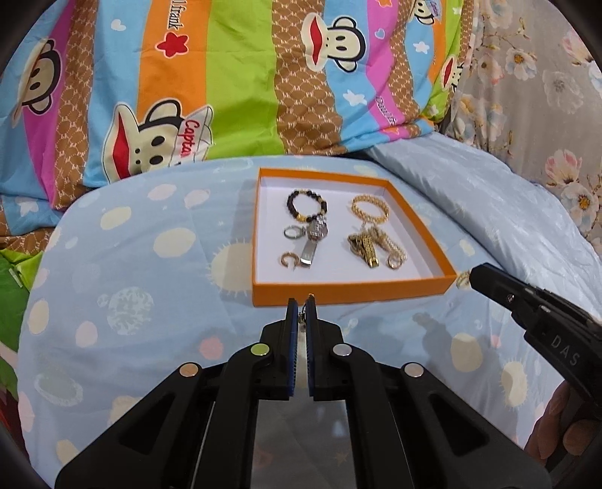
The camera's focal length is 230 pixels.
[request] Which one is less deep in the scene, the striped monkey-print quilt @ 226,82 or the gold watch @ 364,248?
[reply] the gold watch
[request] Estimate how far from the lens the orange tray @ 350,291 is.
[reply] approx. 7.3 inches
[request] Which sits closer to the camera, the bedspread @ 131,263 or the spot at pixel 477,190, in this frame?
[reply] the bedspread @ 131,263
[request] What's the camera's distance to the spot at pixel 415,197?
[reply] approx. 15.2 inches
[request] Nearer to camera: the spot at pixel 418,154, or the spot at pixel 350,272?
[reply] the spot at pixel 350,272
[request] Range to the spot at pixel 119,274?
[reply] approx. 7.1 inches
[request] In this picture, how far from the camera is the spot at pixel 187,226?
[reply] approx. 9.6 inches
